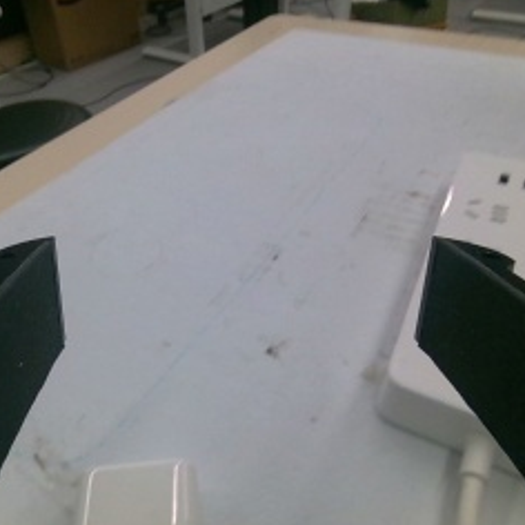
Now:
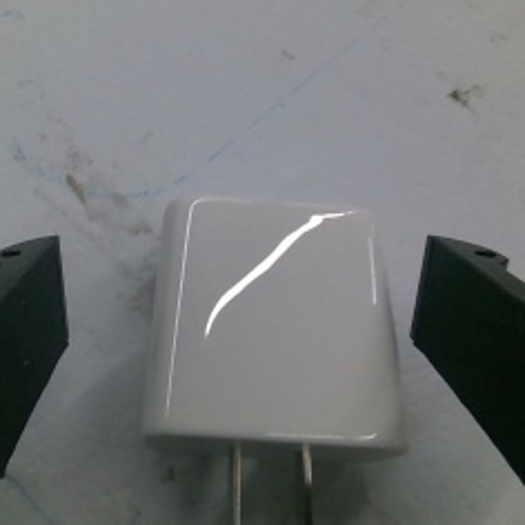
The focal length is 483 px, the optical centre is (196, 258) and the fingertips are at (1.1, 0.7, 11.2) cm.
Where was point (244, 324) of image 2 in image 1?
out of view
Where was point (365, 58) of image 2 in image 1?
[214, 335]
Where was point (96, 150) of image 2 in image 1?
[51, 433]
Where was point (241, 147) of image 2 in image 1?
[137, 415]
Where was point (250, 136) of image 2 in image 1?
[143, 406]
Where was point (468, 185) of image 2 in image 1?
[275, 414]
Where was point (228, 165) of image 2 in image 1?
[130, 429]
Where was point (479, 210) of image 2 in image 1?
[281, 430]
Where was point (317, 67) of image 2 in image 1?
[184, 348]
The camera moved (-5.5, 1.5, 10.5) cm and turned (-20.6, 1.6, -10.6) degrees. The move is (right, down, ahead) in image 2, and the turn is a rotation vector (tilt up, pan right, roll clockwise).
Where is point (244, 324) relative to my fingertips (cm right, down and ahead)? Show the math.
Match in image 1: out of view, so can't triangulate
Depth by eye ~ 8.4 cm
Right of the camera = (x - centre x) * depth / focal length = (244 - 196) * 8.4 / 483 = 0.8 cm
Down from the camera = (y - centre y) * depth / focal length = (324 - 258) * 8.4 / 483 = 1.1 cm
From the fingertips = (right, down, depth) - fingertips = (0.8, 1.1, 8.4) - (1.1, 0.7, 11.2) = (-0.3, 0.4, -2.8) cm
Between the fingers? maybe
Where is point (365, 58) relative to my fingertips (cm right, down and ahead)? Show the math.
Match in image 1: (214, 335)
Lens distortion: small
Without the rotation = (214, 335) rotated by (20.6, -1.6, 10.6) degrees = (202, 161)
Shift in x = 202 - 365 = -163 px
Pixels from centre = 202 - 196 = 6 px
Depth = (focal length * move right - pixels from centre * move ahead) / shift = (483 * (-5.5) - 6 * 10.5) / (-163) = (-2656.5 - 63) / (-163) = -2719.5 / (-163) = 16.7 cm
Right of the camera = (x - centre x) * depth / focal length = (365 - 196) * 16.7 / 483 = 5.8 cm
Down from the camera = (y - centre y) * depth / focal length = (58 - 258) * 16.7 / 483 = -6.9 cm
From the fingertips = (right, down, depth) - fingertips = (5.8, -6.9, 16.7) - (1.1, 0.7, 11.2) = (4.7, -7.6, 5.5) cm
Between the fingers? no
